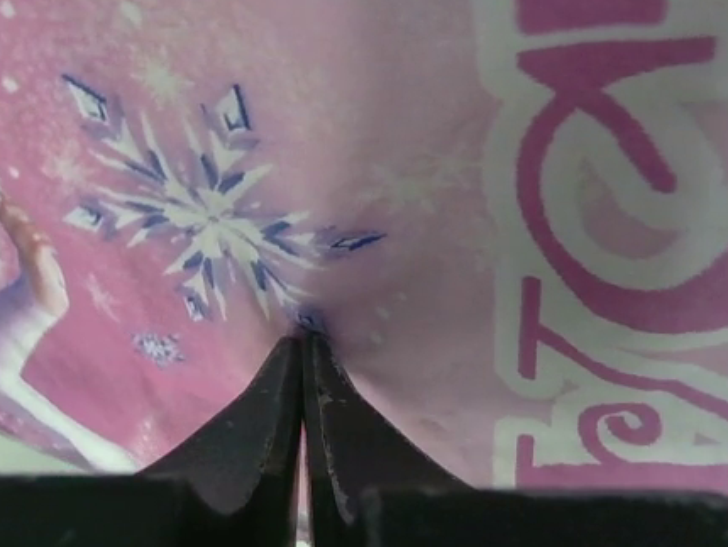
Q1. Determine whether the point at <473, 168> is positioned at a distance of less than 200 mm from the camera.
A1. yes

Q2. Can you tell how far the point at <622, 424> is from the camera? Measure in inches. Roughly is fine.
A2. 5 in

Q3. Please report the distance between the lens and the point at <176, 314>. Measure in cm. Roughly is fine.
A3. 15 cm

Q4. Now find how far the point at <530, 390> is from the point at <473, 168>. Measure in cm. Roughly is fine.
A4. 5 cm

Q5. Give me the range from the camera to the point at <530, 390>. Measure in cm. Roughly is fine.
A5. 12 cm

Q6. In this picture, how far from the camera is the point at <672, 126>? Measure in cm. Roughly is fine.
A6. 8 cm

